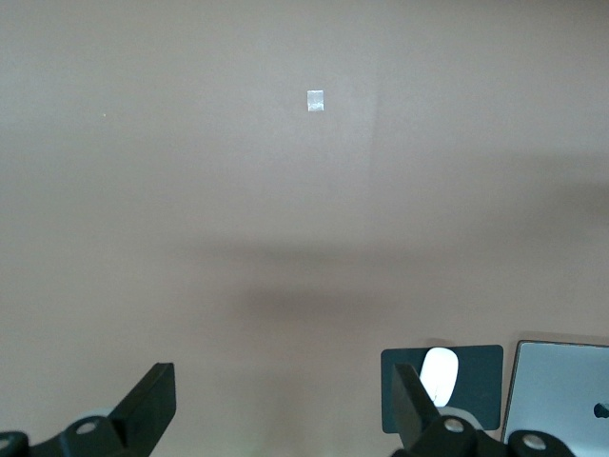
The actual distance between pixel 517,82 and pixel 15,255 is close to 84.3 cm.
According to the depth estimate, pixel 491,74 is 53.8 cm from the camera.
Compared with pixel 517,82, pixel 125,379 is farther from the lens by 10.8 cm.
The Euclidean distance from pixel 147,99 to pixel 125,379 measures 47.8 cm.
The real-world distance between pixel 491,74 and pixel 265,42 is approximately 33.7 cm.
